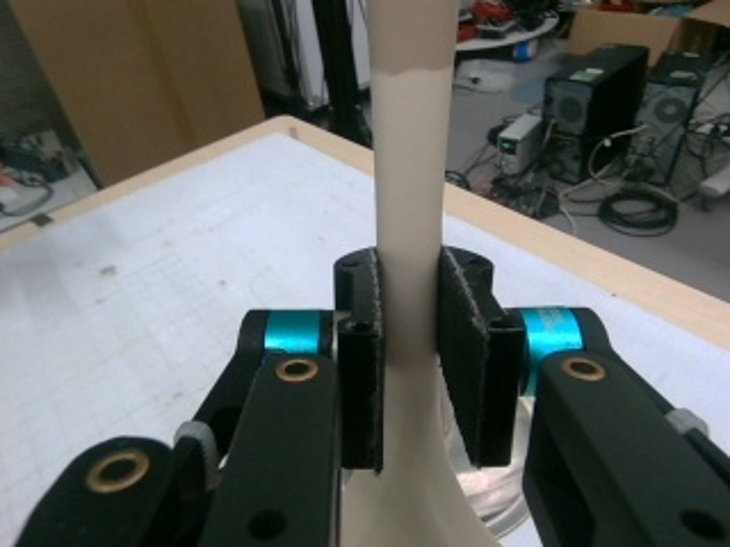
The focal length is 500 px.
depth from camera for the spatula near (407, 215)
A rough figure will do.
From the viewpoint of this photo, the spatula near (407, 215) is 4 inches away.

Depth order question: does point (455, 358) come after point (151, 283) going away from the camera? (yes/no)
no

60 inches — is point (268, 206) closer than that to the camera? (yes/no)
yes

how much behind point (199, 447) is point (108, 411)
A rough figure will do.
With point (199, 447) set to zero depth, point (108, 411) sits at 14 inches.

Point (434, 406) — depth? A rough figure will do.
The distance between the camera and point (434, 406) comes out to 5 inches.

